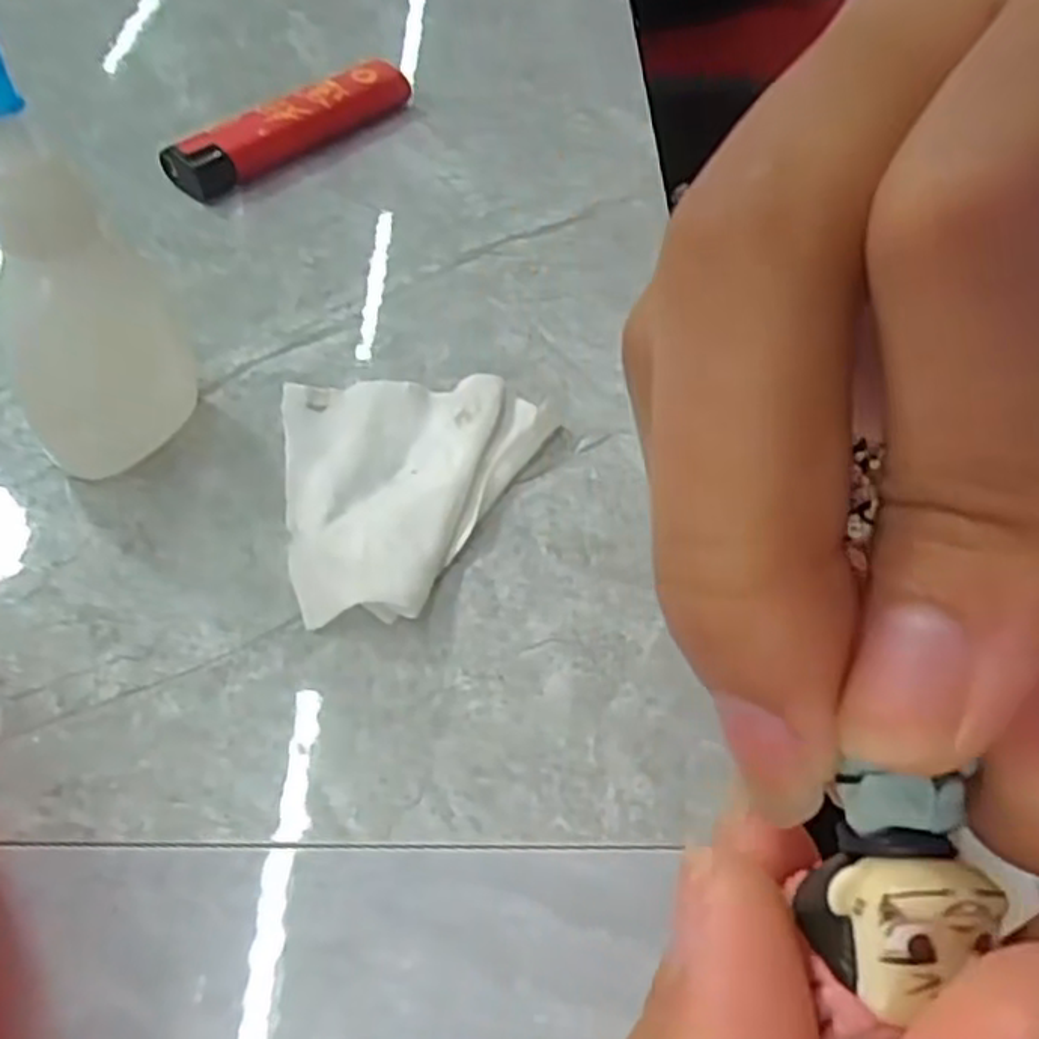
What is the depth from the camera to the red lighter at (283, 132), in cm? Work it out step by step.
Edges: (170, 181), (406, 78)
Physical size parallel to the image plane ~ 7.4 cm
Size in pixels = sqrt((406 - 170)**2 + (181 - 78)**2) = 257 px
Focal length ~ 940 px
Depth = focal length * physical size / size in pixels = 940 * 7.4 / 257 = 27.1 cm
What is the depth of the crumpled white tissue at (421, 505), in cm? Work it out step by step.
Edges: (283, 428), (557, 428)
Physical size parallel to the image plane ~ 5.6 cm
Size in pixels = 557 - 283 = 274 px
Depth = focal length * physical size / size in pixels = 940 * 5.6 / 274 = 19.2 cm
